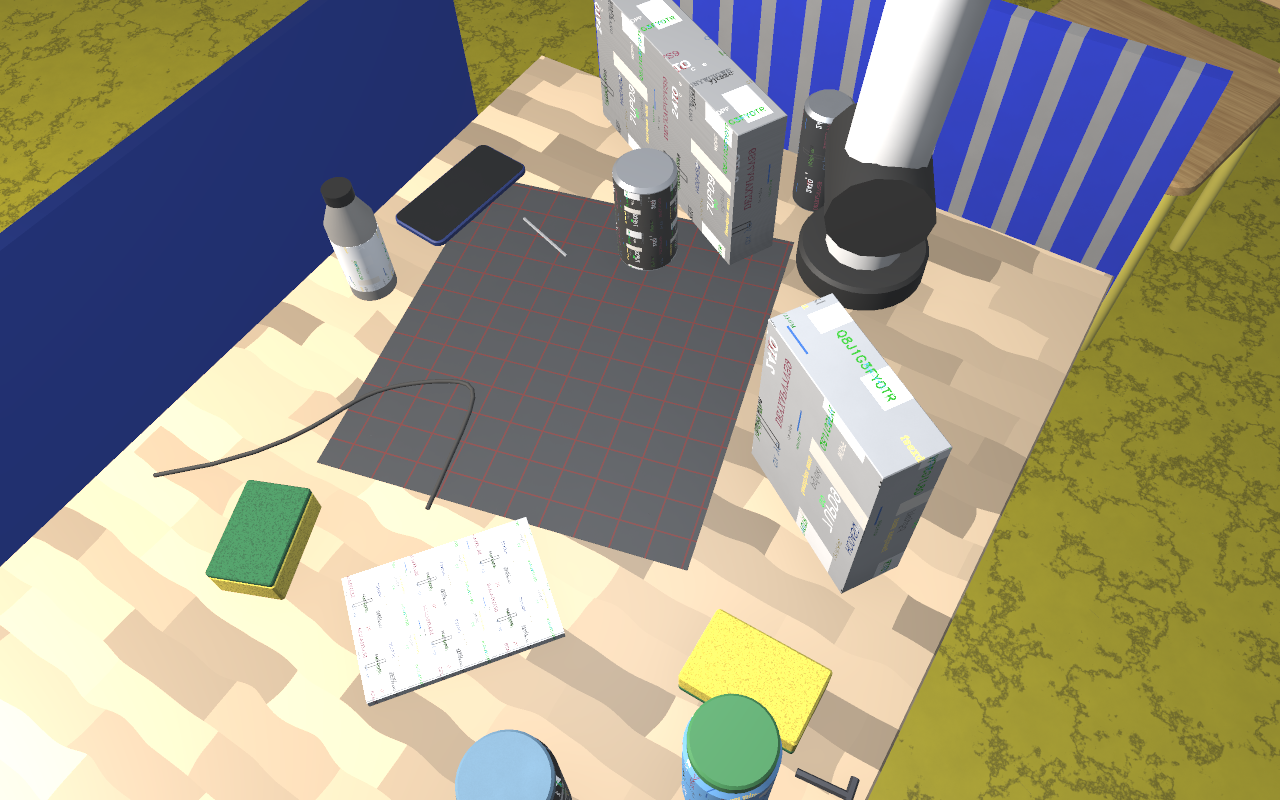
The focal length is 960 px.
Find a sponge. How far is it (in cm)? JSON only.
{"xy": [264, 539], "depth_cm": 84.5}
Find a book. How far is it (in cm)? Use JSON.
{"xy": [449, 610], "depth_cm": 82.9}
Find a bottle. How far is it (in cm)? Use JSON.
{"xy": [357, 241], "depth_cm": 96.6}
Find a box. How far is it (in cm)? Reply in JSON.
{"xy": [694, 119], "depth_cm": 96.9}
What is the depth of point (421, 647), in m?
0.811
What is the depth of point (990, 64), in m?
1.080
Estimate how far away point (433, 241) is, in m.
1.076
